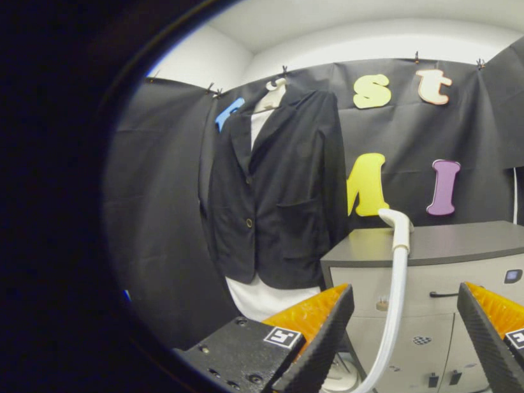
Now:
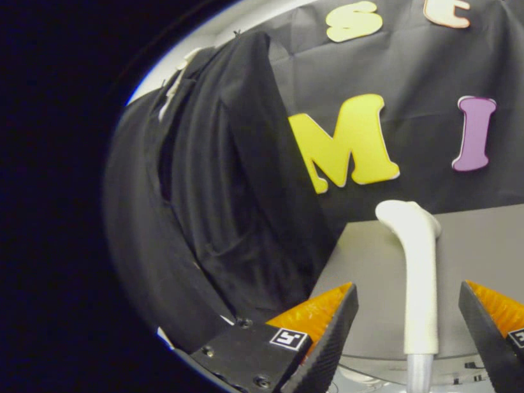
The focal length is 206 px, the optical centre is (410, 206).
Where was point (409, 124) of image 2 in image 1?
[399, 177]
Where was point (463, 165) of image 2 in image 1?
[434, 210]
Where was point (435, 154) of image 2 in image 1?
[415, 200]
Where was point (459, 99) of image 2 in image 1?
[433, 161]
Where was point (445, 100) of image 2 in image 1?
[425, 161]
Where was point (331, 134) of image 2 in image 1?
[347, 178]
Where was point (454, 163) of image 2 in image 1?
[428, 208]
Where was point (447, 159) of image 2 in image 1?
[423, 205]
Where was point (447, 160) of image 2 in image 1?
[423, 206]
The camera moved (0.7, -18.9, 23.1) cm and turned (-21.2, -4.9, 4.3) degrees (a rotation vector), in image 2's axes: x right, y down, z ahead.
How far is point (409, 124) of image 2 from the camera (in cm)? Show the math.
Match in image 1: (399, 177)
Lens distortion: too large to triangulate
Estimated depth ~ 59.2 cm
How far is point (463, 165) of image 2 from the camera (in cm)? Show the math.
Match in image 1: (434, 210)
Lens distortion: too large to triangulate
Estimated depth ~ 67.7 cm
